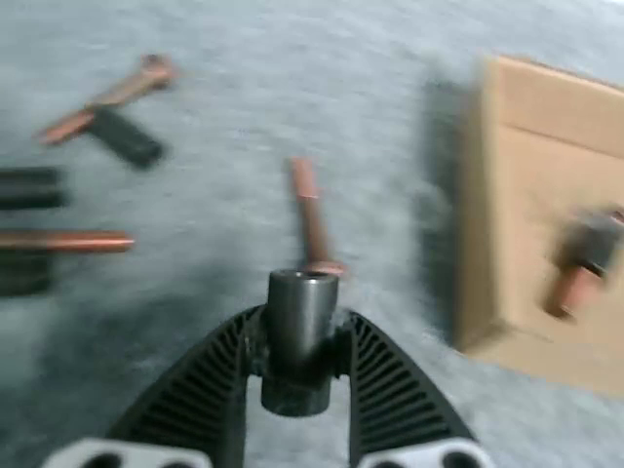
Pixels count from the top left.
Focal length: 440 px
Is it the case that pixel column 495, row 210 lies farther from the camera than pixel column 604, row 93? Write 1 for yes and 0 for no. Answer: 0
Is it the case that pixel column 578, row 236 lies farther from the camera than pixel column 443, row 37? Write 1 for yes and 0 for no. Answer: 0
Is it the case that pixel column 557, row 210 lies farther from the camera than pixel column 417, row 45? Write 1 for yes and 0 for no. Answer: 0
